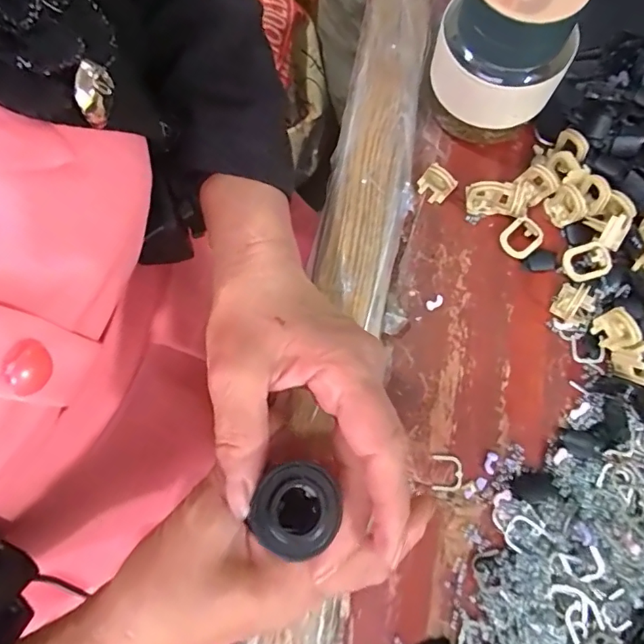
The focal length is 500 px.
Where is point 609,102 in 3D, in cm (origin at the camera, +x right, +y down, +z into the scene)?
(18.2, -13.9, 29.3)

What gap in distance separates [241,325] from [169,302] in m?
0.109

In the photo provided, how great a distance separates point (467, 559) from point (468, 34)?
0.283 m

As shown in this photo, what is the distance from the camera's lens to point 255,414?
0.189 m

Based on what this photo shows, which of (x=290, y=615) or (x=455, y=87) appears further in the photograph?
(x=455, y=87)

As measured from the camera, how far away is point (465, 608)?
10.87 inches

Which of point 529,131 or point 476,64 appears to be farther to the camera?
point 529,131

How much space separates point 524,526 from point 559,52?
25.4 centimetres

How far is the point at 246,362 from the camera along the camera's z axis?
19.1 centimetres

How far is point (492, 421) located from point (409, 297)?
8.8 cm

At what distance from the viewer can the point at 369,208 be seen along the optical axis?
306 mm

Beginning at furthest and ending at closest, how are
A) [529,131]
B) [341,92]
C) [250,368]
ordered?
[341,92], [529,131], [250,368]

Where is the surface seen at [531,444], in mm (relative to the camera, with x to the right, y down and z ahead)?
(121, 69, 289)

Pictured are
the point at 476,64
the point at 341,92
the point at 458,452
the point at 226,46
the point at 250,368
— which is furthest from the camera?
the point at 341,92

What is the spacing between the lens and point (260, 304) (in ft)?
0.664

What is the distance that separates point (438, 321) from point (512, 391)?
0.059m

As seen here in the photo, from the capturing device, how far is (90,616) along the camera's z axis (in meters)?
0.204

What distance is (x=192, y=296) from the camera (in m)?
0.309

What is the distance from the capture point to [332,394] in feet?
0.604

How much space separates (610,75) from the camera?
297 mm

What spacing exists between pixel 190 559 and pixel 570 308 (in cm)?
23.6

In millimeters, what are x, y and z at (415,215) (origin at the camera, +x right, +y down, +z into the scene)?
(62, -71, 319)
